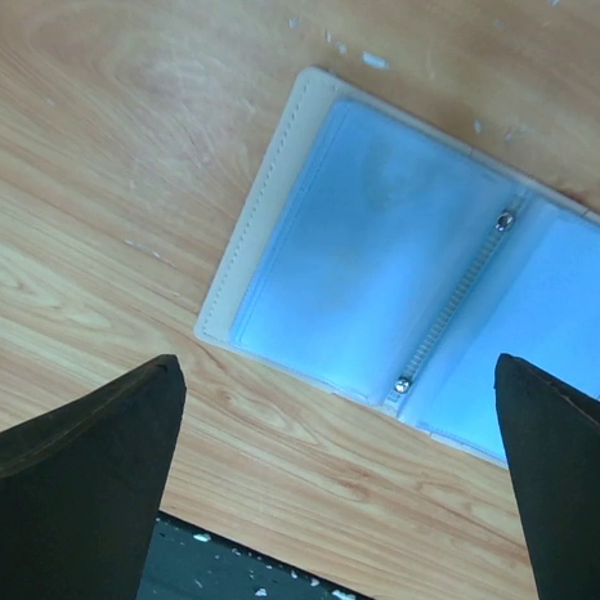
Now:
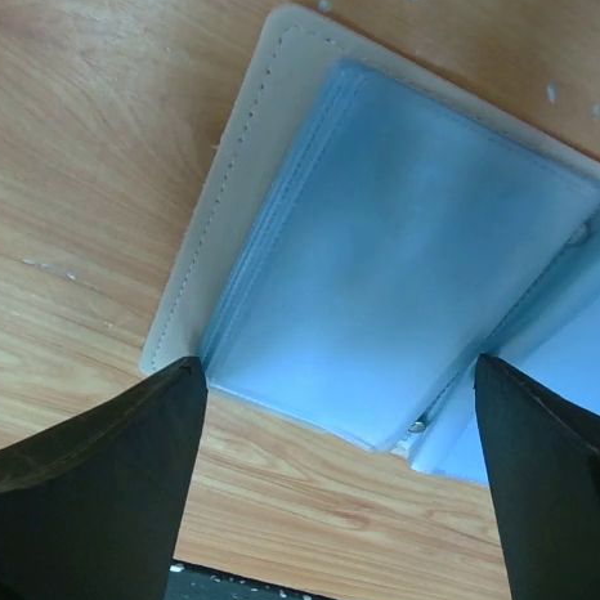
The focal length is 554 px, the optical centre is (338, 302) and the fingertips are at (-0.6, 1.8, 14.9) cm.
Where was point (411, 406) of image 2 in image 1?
[391, 363]
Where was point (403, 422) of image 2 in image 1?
[388, 379]
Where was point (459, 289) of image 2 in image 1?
[420, 262]
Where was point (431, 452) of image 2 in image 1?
[414, 411]
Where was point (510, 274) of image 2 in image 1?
[460, 250]
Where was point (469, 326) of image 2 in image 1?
[432, 296]
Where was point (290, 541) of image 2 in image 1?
[302, 512]
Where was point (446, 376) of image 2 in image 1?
[420, 340]
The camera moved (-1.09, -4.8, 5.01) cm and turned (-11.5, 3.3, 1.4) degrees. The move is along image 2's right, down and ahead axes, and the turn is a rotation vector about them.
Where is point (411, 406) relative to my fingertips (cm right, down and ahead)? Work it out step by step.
In image 1: (391, 363)
Lens distortion: small
Corrected for the turn = (391, 363) rotated by (11.5, -3.3, -1.4) degrees = (359, 250)
Shift in y = 250 − 406 = -156 px
Pixels from centre = 250 − 302 = -52 px
Depth = (focal length × move down − pixels from centre × move ahead) ÷ shift = (554 × (-4.8) − (-52) × 5.01) ÷ (-156) = (-2659.2 − (-260.52)) ÷ (-156) = -2398.68 ÷ (-156) = 15.4 cm
Right of the camera = (x − centre x) × depth ÷ focal length = (411 − 338) × 15.4 ÷ 554 = 2.0 cm
Down from the camera = (y − centre y) × depth ÷ focal length = (406 − 302) × 15.4 ÷ 554 = 2.9 cm
Offset = (right, down, depth) − fingertips = (2.0, 2.9, 15.4) − (-0.6, 1.8, 14.9) = (2.6, 1.1, 0.5) cm
Between the fingers? maybe
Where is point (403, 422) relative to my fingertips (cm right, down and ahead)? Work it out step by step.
In image 1: (388, 379)
Lens distortion: small
Corrected for the turn = (388, 379) rotated by (11.5, -3.3, -1.4) degrees = (356, 266)
Shift in y = 266 − 422 = -156 px
Pixels from centre = 266 − 302 = -36 px
Depth = (focal length × move down − pixels from centre × move ahead) ÷ shift = (554 × (-4.8) − (-36) × 5.01) ÷ (-156) = (-2659.2 − (-180.36)) ÷ (-156) = -2478.84 ÷ (-156) = 15.9 cm
Right of the camera = (x − centre x) × depth ÷ focal length = (403 − 338) × 15.9 ÷ 554 = 1.9 cm
Down from the camera = (y − centre y) × depth ÷ focal length = (422 − 302) × 15.9 ÷ 554 = 3.4 cm
Offset = (right, down, depth) − fingertips = (1.9, 3.4, 15.9) − (-0.6, 1.8, 14.9) = (2.5, 1.6, 1.0) cm
Between the fingers? no
